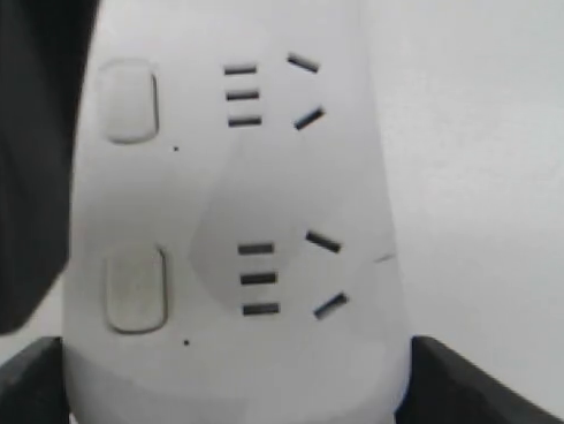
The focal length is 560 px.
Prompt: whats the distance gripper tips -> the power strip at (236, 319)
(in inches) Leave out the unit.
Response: 0.8

